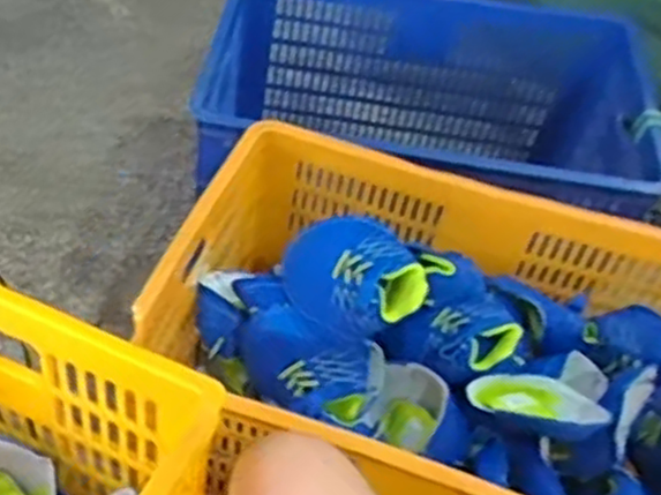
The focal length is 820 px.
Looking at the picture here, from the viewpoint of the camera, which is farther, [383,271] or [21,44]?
[21,44]

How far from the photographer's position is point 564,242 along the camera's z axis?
1005mm

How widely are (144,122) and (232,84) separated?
24.0 centimetres

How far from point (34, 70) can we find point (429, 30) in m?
0.765

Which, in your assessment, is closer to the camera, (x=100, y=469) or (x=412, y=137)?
(x=100, y=469)

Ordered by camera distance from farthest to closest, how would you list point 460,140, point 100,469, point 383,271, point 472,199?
point 460,140 → point 472,199 → point 383,271 → point 100,469

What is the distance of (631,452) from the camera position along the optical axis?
97.6 centimetres

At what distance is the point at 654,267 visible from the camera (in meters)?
0.993

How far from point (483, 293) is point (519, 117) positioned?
23.66 inches

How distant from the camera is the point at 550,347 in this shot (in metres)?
0.995

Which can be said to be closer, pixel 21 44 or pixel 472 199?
pixel 472 199

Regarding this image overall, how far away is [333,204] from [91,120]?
2.128 ft

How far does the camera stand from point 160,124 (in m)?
1.521

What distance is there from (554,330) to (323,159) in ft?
1.096

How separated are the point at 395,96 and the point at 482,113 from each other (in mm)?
151

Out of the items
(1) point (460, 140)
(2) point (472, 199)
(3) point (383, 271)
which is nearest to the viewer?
(3) point (383, 271)

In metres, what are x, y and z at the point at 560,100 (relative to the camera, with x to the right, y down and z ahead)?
(0.359, -0.230, 1.435)

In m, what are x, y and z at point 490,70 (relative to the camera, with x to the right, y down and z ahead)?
(0.249, -0.281, 1.427)

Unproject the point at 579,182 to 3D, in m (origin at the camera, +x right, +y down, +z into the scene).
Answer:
(0.295, -0.074, 1.079)

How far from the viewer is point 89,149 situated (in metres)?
1.420

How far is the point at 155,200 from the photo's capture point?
52.69 inches

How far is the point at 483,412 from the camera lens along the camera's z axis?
84.7 cm

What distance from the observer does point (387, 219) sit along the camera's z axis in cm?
104.7
